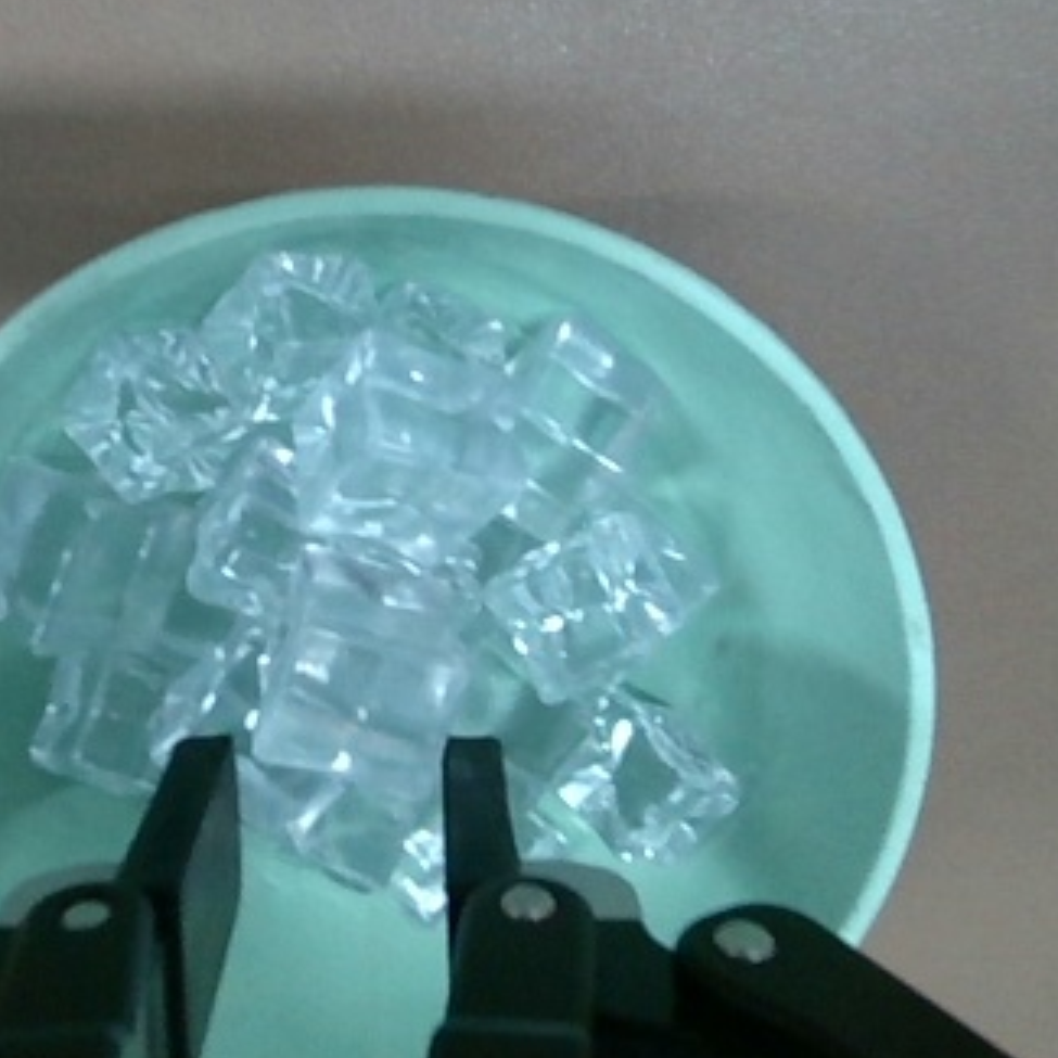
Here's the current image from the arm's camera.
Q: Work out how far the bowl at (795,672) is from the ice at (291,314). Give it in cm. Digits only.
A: 9
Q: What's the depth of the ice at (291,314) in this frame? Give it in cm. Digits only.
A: 17
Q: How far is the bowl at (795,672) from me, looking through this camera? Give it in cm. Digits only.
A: 18
